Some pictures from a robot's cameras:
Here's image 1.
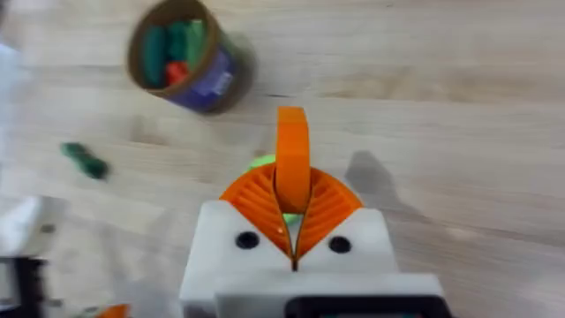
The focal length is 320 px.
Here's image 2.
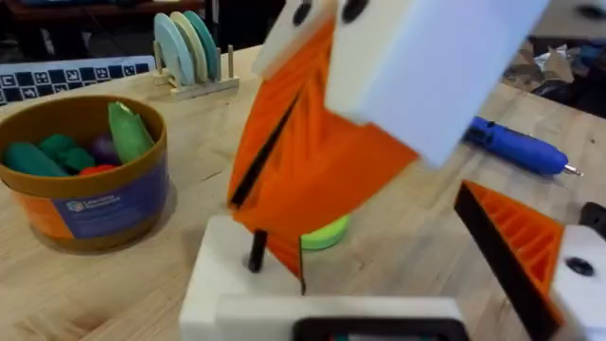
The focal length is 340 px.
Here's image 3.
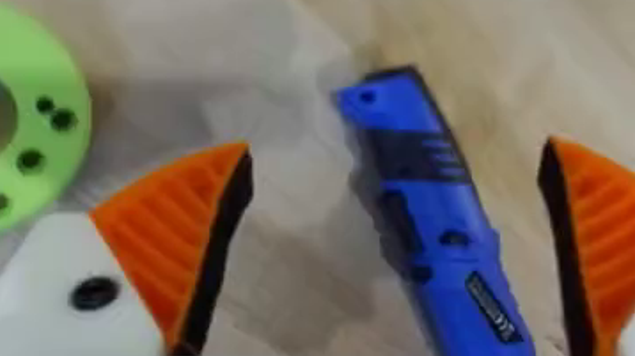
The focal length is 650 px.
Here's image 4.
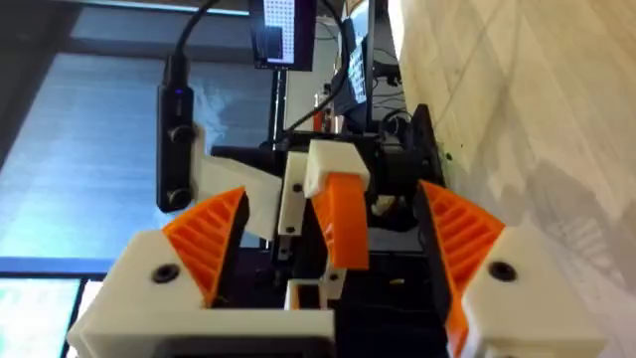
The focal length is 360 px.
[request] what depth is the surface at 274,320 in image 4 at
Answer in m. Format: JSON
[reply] {"estimate_m": 0.093}
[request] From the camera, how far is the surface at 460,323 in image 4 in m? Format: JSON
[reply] {"estimate_m": 0.105}
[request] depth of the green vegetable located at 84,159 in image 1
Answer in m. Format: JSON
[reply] {"estimate_m": 0.524}
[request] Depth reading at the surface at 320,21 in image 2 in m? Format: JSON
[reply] {"estimate_m": 0.135}
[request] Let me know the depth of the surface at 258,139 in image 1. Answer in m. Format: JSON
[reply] {"estimate_m": 0.441}
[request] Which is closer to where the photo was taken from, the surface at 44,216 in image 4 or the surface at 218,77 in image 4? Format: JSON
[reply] {"estimate": "surface at 44,216 in image 4"}
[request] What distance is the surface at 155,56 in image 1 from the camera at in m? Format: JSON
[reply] {"estimate_m": 0.439}
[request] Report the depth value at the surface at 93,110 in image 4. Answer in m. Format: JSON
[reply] {"estimate_m": 2.235}
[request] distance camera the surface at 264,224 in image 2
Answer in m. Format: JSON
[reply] {"estimate_m": 0.119}
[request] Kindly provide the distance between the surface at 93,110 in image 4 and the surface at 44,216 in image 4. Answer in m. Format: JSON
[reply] {"estimate_m": 0.684}
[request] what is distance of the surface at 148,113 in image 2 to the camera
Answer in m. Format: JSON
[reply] {"estimate_m": 0.363}
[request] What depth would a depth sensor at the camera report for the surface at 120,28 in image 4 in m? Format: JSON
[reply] {"estimate_m": 2.504}
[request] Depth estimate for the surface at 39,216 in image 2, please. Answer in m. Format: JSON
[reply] {"estimate_m": 0.287}
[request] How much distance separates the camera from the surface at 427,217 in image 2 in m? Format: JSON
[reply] {"estimate_m": 0.423}
